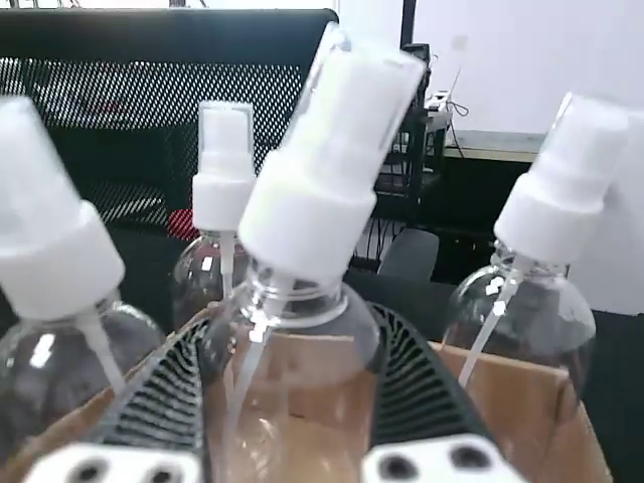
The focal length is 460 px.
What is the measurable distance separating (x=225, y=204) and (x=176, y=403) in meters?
0.075

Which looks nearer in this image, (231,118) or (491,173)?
(231,118)

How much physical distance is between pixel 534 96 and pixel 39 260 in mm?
2048

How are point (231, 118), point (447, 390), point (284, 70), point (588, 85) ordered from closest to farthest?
point (447, 390), point (231, 118), point (284, 70), point (588, 85)

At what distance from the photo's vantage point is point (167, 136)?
1.508 ft

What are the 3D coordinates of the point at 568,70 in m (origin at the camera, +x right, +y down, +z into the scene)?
(0.948, -0.627, 1.727)

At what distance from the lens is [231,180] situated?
15.0cm

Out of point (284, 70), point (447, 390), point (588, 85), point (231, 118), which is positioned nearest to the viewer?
point (447, 390)

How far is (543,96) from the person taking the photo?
180.9 cm

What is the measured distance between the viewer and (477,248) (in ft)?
6.124

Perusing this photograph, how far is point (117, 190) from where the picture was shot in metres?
0.508

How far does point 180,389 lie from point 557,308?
0.108m

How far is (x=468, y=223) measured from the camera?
6.212 ft

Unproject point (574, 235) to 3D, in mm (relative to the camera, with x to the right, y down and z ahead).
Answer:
(69, 0, 122)

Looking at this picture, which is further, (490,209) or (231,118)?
(490,209)

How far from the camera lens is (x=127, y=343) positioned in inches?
4.40

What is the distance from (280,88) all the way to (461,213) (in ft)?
5.344

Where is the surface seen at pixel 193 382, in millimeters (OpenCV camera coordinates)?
(-26, 31, 98)

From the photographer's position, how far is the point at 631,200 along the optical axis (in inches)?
58.16

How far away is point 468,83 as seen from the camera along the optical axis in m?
1.973

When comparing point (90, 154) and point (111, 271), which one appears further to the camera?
point (90, 154)

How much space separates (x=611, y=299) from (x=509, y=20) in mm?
1109

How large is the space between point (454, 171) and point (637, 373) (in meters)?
1.700
